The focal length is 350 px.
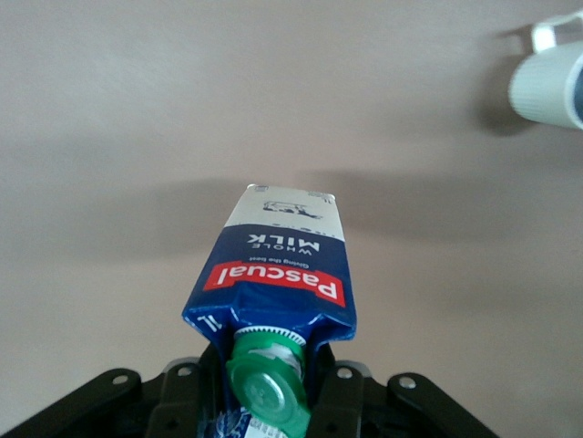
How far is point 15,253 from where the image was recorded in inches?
18.86

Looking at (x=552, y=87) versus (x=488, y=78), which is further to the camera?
(x=488, y=78)

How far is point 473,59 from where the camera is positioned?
15.22 inches

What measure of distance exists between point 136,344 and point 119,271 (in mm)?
124

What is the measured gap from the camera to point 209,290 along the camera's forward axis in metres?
0.131

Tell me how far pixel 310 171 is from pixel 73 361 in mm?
471

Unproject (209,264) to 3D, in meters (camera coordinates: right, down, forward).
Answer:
(-0.035, 0.017, 0.148)

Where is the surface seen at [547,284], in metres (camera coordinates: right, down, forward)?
(0.350, 0.085, 0.485)

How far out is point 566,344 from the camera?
520mm

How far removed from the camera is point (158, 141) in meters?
0.424

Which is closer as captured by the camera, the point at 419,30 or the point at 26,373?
the point at 419,30

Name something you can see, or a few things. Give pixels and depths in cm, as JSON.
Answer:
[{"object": "green cap", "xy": [266, 388], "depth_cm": 11.8}]

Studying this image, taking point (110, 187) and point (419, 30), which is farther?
point (110, 187)

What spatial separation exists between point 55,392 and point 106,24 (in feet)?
1.821

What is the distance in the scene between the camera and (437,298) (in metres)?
0.495

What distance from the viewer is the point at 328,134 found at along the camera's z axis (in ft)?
1.371

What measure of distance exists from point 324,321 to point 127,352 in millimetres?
516

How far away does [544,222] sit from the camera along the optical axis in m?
0.452
